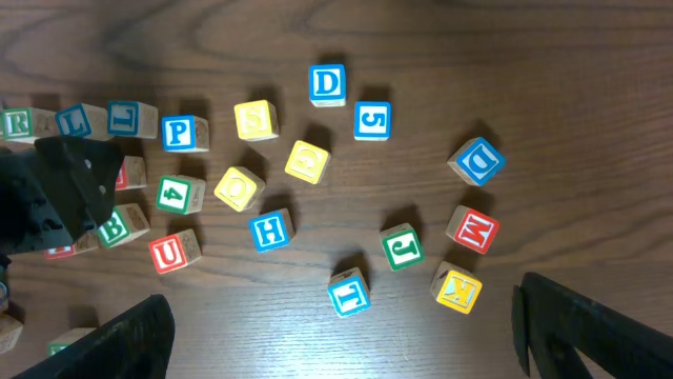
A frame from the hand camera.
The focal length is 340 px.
Q: If I poke the left side of the block @ <475, 162>, as seen in the image, does it move closer to the yellow cube @ <309, 158>?
(A) no
(B) yes
A: (A) no
Q: In a horizontally flipped copy of this photo, which side of the yellow cube @ <309, 158> would the block @ <475, 162> be on: right or left?
(A) right
(B) left
A: (B) left
